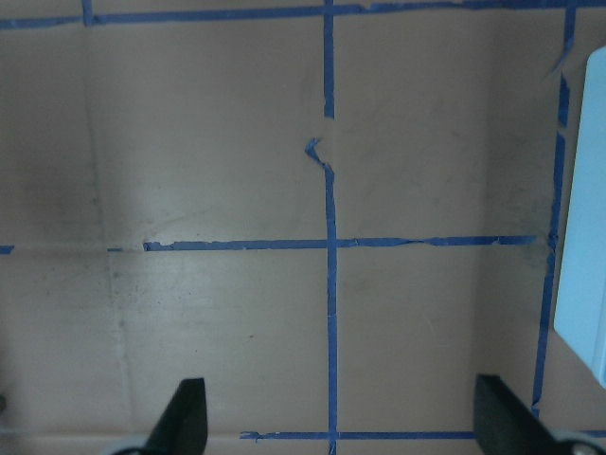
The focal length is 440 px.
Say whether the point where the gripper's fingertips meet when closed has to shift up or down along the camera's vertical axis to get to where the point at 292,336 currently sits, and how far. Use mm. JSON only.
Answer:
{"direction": "down", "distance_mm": 70}

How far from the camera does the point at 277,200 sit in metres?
0.473

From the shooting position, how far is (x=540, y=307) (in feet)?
1.604

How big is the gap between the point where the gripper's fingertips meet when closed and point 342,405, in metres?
0.396

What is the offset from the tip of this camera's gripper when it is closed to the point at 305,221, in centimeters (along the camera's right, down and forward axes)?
(-1.4, -6.4, 31.7)

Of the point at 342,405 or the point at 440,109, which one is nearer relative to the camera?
the point at 440,109

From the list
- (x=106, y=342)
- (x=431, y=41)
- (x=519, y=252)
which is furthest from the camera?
(x=106, y=342)

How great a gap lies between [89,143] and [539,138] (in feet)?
1.548

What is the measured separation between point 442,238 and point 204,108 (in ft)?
0.949

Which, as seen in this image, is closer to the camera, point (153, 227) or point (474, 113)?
point (474, 113)

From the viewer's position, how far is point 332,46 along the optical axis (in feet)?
1.438

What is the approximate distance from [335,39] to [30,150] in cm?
34.4

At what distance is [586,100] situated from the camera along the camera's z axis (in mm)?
432

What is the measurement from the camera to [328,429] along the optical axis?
1.741 feet

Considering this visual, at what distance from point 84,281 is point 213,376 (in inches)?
7.30

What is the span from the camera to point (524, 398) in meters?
0.514

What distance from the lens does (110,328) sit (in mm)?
511

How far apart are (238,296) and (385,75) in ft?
0.939

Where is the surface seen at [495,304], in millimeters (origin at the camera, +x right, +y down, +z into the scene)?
(210, 90, 490)

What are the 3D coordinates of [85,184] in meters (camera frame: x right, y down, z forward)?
(-0.243, -0.044, 0.475)

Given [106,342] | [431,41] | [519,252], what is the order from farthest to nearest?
[106,342] > [519,252] > [431,41]

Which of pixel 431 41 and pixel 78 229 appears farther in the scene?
pixel 78 229

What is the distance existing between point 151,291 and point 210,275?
0.234 feet

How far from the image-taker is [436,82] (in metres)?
0.443

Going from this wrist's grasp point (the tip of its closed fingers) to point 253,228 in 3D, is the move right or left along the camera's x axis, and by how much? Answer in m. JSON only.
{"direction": "left", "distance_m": 0.072}

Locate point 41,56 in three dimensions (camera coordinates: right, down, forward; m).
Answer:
(-0.276, -0.173, 0.448)

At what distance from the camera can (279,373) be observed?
0.517 metres
